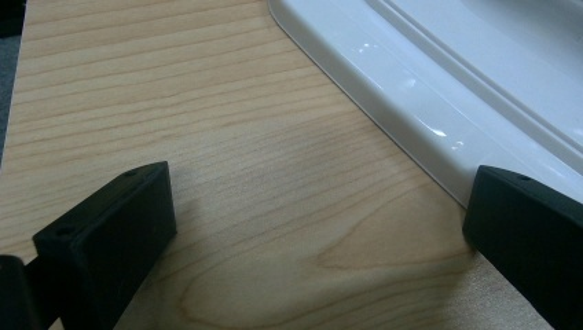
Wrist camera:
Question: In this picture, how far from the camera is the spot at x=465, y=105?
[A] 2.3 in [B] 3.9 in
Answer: B

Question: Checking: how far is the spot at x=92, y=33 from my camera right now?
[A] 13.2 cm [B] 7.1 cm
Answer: A

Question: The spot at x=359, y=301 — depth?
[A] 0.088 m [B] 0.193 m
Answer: A

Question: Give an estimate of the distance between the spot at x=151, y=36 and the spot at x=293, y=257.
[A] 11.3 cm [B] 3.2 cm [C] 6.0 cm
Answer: A

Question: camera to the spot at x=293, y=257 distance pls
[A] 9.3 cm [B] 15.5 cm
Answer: A

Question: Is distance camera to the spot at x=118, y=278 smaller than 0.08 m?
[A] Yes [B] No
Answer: A

